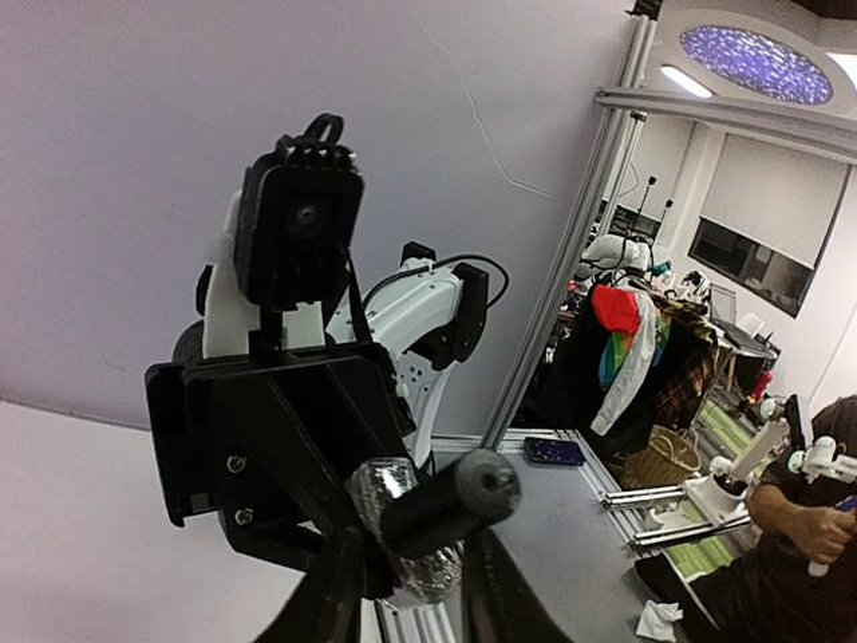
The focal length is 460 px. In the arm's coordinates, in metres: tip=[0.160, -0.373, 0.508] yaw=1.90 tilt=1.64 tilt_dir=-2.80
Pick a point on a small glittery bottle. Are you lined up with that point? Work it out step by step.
Small glittery bottle: at (388, 482)
Going straight down, the gripper lands at: (419, 544)
Error right in the picture ≈ -0.008 m
Error up in the picture ≈ 0.019 m
Picture right, in the arm's axes = (cos(yaw), sin(yaw)) = (cos(1.90), sin(1.90)) = (-0.323, 0.946)
Picture up, in the arm's axes = (-sin(yaw), cos(yaw)) = (-0.946, -0.323)
Move = error right * picture right + error up * picture up = -0.008 * (-0.323, 0.946) + 0.019 * (-0.946, -0.323) = (-0.015, -0.014) m
Goal = tip + move = (0.160, -0.373) + (-0.015, -0.014) = (0.145, -0.387) m
Distance to move = sqrt((-0.015)^2 + (-0.014)^2) = 0.021 m
Lined up (within 0.02 m)? 0.021 >= 0.02, so no
